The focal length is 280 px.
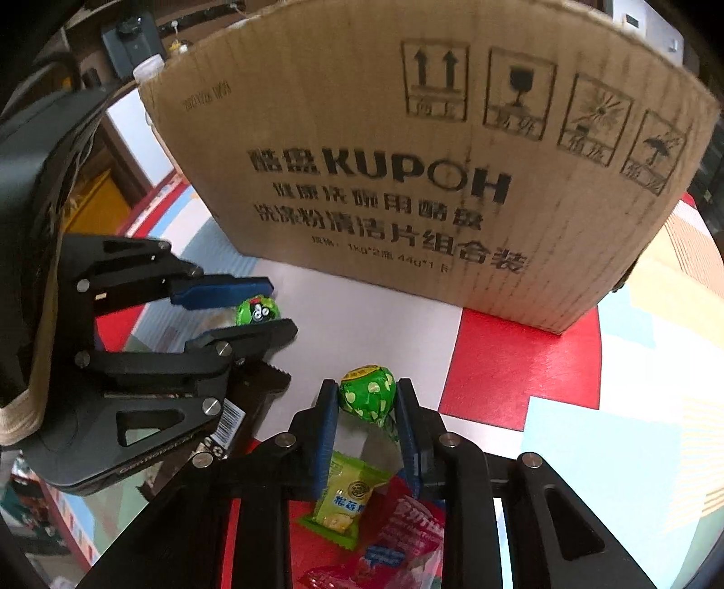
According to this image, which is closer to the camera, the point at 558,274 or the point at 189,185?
the point at 558,274

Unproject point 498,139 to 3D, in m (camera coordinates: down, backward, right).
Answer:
(-0.048, -0.061, 0.037)

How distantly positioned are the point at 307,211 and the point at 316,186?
1.9 centimetres

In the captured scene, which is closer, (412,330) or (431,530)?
(431,530)

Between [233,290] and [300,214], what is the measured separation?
0.056m

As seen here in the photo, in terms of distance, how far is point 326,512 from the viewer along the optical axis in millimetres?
101

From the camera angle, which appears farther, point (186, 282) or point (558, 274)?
point (186, 282)

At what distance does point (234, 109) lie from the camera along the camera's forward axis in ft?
0.255

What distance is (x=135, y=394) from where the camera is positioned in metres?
0.073

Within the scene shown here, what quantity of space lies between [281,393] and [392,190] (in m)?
0.119

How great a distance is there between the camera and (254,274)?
19.2 centimetres

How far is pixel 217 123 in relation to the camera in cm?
8.6

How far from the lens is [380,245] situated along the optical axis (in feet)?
0.425

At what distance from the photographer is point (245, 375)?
14.0cm

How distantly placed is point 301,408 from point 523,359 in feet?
0.409

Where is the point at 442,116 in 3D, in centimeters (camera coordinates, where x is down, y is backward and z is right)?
(-5.4, -6.2, 2.1)

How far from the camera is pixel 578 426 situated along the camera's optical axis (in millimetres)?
111
